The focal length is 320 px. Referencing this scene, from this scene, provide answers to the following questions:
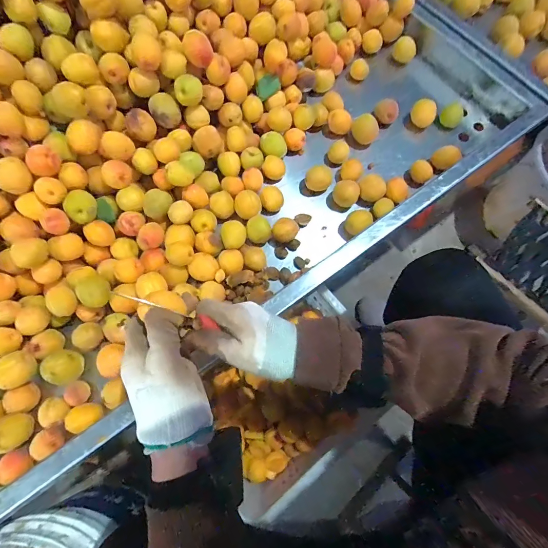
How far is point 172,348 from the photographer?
0.950 ft

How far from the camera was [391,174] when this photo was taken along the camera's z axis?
0.534 m

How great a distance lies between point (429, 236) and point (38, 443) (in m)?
0.958

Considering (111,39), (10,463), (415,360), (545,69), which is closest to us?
(415,360)

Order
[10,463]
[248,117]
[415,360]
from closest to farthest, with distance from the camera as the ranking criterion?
1. [415,360]
2. [10,463]
3. [248,117]

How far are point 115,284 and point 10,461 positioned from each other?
237 millimetres

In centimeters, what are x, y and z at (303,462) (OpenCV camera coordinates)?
(5.7, 36.3, 61.5)

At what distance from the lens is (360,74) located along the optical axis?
58.7cm

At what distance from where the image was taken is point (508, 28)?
0.566 m

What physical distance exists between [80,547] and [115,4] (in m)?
0.716

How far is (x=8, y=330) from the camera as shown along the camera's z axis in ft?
1.322

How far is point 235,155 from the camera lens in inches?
19.93

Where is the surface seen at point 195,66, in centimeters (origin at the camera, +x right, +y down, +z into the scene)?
(-11.4, -30.1, 46.3)

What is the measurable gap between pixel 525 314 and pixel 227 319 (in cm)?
59.9

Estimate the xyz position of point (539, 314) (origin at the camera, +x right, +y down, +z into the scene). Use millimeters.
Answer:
(492, 76, 591)

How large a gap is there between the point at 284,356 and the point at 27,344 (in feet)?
1.136

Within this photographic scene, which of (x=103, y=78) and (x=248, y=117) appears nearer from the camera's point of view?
(x=103, y=78)

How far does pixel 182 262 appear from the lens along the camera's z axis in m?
0.439

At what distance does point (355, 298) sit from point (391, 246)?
18.9 centimetres

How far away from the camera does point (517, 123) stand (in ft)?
1.666

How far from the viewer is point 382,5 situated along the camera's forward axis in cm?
57.6

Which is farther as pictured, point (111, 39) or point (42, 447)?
point (111, 39)

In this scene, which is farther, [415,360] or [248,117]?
[248,117]
